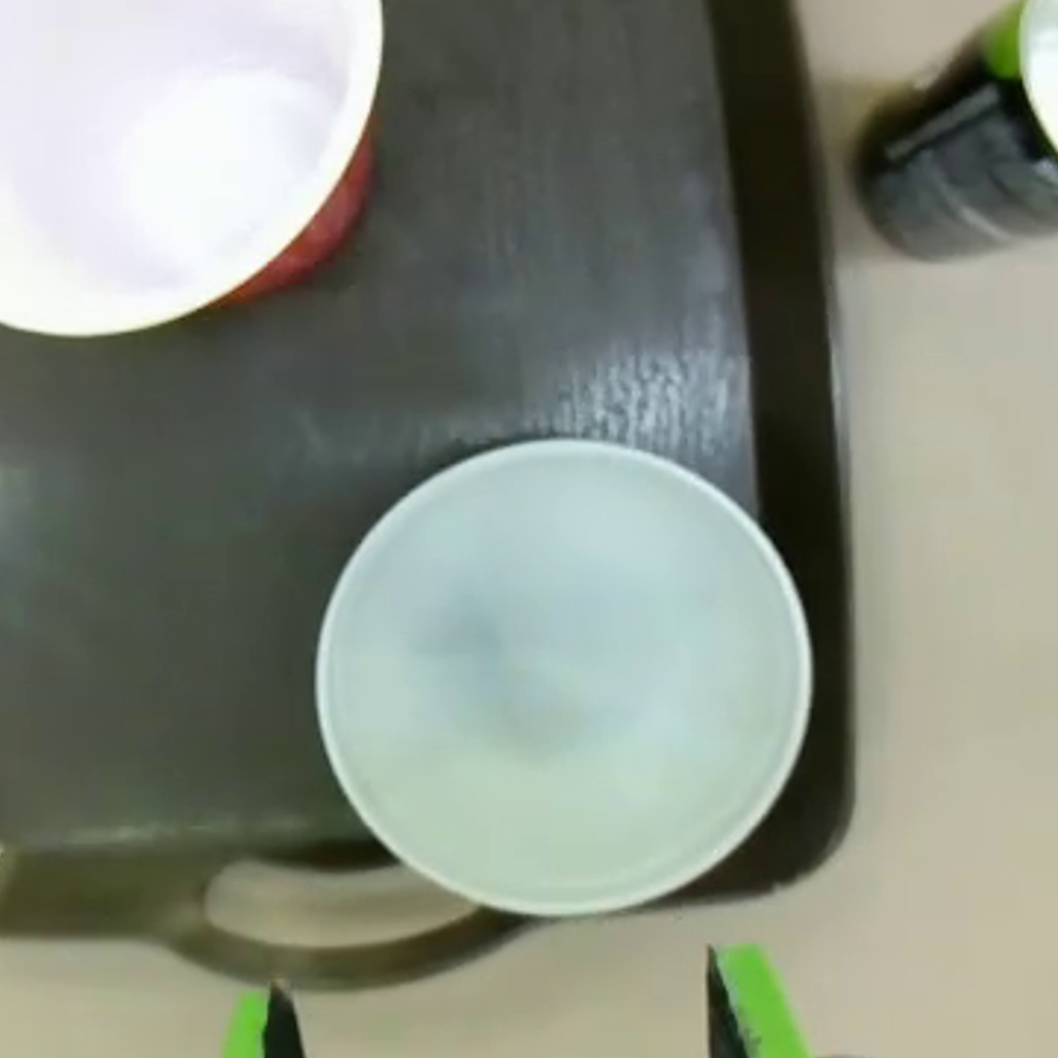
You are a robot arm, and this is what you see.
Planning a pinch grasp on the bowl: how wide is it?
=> Roughly 113 millimetres.
